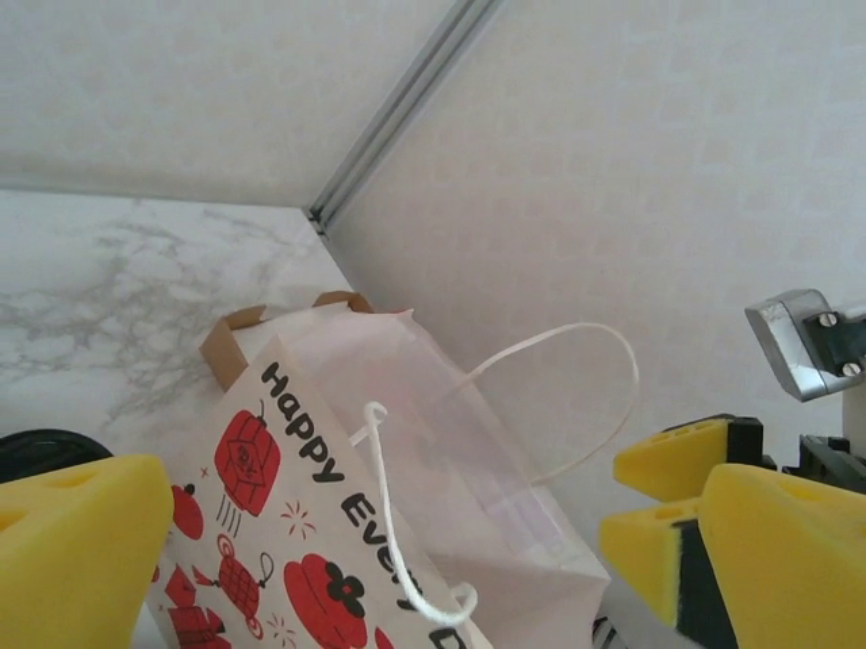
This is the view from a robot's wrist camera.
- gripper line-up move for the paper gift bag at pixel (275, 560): 8.8 cm left, 18.2 cm down
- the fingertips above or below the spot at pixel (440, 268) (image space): below
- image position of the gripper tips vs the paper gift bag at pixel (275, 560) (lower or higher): higher
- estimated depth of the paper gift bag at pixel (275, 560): 28.7 cm
